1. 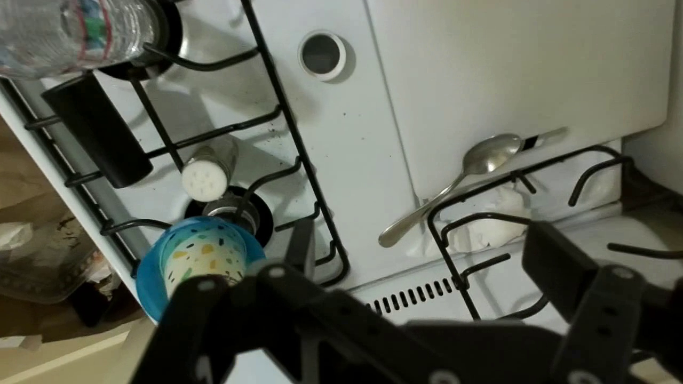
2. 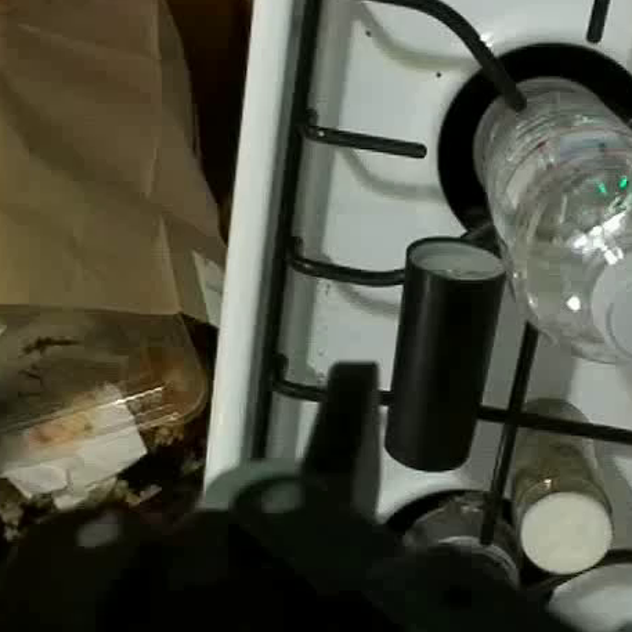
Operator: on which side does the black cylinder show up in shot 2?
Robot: right
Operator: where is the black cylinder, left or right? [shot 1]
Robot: left
